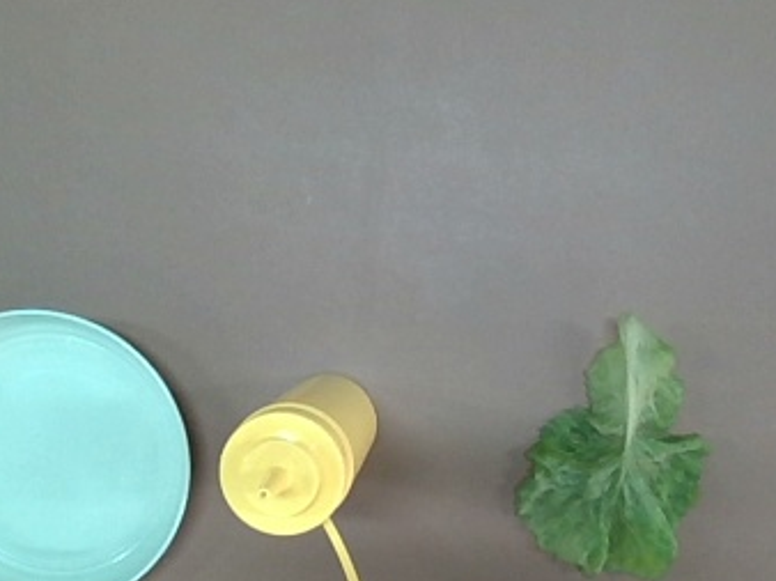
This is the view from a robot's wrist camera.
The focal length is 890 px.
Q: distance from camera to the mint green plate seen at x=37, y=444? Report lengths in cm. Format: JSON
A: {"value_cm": 58.8}
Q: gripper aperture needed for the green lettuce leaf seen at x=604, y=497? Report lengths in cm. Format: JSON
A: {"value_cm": 10.6}
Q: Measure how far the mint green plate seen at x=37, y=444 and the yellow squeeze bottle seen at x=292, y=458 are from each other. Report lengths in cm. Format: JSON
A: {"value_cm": 26.1}
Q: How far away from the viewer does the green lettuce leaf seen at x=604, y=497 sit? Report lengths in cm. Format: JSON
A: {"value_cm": 57.7}
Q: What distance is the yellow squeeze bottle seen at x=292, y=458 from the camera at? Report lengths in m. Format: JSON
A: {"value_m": 0.418}
